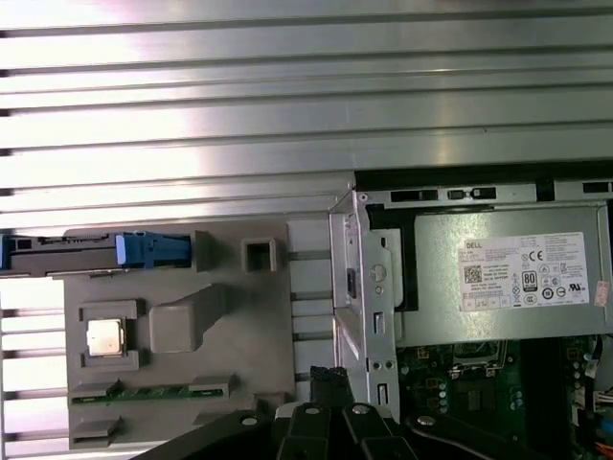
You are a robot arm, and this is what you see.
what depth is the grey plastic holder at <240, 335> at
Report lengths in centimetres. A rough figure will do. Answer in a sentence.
The grey plastic holder at <240, 335> has a depth from the camera of 37 cm.
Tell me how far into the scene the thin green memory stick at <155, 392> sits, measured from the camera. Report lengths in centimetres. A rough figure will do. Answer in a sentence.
The thin green memory stick at <155, 392> is at a depth of 35 cm.
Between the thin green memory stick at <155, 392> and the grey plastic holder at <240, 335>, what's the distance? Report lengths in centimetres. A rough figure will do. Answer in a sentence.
The vector from the thin green memory stick at <155, 392> to the grey plastic holder at <240, 335> has a length of 9 cm.
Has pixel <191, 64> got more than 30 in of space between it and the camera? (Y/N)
N
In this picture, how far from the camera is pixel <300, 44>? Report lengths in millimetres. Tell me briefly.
The depth of pixel <300, 44> is 381 mm.
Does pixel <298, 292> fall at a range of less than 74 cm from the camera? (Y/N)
Y
